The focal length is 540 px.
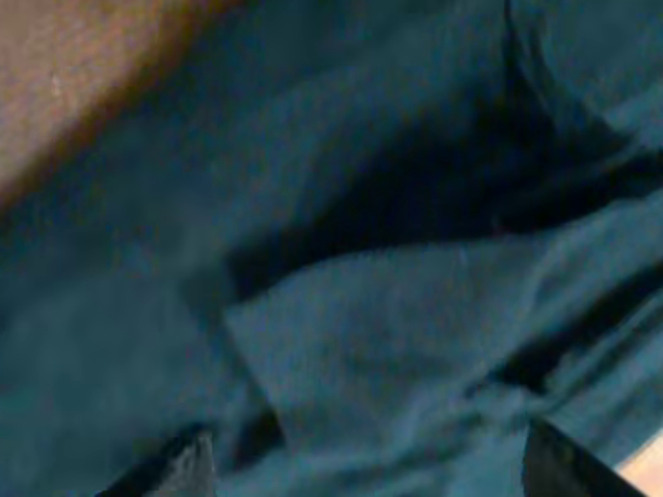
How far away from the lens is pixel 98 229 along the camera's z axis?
11.7 centimetres

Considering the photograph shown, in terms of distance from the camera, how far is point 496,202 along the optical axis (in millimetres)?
141

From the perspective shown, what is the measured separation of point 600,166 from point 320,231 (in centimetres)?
7.9

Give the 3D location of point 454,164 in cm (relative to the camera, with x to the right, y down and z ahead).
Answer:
(3.1, -2.1, 13.5)

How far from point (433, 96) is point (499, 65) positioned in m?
0.018

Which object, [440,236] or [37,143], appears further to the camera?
[440,236]

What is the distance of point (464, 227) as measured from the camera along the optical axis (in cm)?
14.2

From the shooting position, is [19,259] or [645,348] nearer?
[19,259]

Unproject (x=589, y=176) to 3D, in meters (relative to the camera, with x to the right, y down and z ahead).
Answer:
(0.071, -0.020, 0.142)

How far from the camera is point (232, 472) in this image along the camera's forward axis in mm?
158

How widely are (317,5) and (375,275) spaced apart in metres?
0.064

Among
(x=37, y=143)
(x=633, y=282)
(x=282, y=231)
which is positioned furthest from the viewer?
(x=633, y=282)

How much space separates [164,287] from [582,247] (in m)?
0.123

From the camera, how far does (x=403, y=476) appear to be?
180mm

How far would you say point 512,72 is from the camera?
129 millimetres

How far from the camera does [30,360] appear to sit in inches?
4.92

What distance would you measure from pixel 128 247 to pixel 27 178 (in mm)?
23

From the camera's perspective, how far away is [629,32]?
0.134 meters

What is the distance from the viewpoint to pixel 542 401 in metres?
0.181

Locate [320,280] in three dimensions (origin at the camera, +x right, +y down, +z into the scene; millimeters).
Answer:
(-2, 8, 134)

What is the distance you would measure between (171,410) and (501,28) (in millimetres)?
125

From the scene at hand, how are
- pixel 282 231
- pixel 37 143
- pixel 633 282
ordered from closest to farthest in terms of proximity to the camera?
pixel 37 143
pixel 282 231
pixel 633 282
